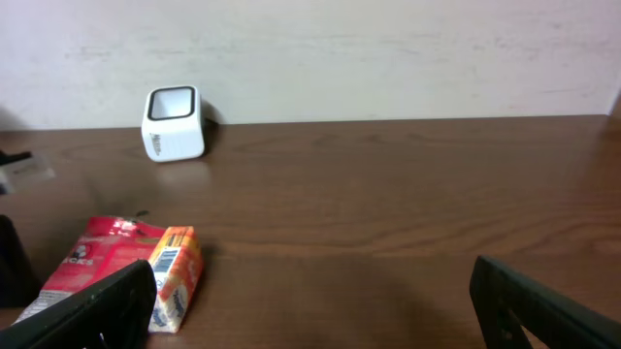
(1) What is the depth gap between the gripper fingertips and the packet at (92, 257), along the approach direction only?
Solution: 15.2cm along the approach axis.
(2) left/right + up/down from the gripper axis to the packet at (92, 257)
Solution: Move the gripper 19.6cm left and 11.5cm down.
